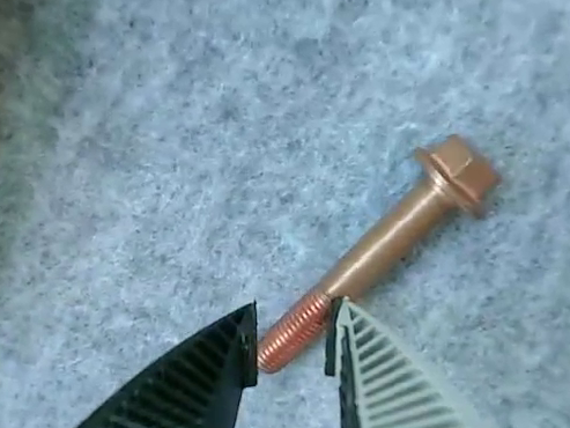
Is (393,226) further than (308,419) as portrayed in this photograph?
No

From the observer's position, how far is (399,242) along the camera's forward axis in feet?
0.386

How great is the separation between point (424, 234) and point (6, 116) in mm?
97

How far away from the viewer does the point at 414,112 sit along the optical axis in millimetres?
112

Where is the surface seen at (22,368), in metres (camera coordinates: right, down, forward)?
(-0.071, 0.042, 0.139)

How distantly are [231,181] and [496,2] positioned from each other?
65mm

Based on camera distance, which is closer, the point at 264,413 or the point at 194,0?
the point at 194,0

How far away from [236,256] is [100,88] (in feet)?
0.157

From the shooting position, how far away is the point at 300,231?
122 mm

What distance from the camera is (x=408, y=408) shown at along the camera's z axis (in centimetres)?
8.8

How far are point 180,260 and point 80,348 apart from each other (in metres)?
0.039

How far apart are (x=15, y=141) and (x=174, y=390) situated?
68 millimetres

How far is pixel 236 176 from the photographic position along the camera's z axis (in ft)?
0.390

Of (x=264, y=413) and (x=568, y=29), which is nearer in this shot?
(x=568, y=29)

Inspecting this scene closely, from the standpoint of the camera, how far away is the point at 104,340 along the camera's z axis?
13.5 cm

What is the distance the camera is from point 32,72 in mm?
114

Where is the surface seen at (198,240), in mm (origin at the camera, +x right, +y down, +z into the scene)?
(-21, 6, 124)

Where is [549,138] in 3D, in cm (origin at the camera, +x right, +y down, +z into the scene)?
(5.6, -1.6, 11.2)

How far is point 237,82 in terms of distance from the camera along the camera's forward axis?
4.41 inches

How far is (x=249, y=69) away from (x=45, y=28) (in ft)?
0.141

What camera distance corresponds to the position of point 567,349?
129 mm
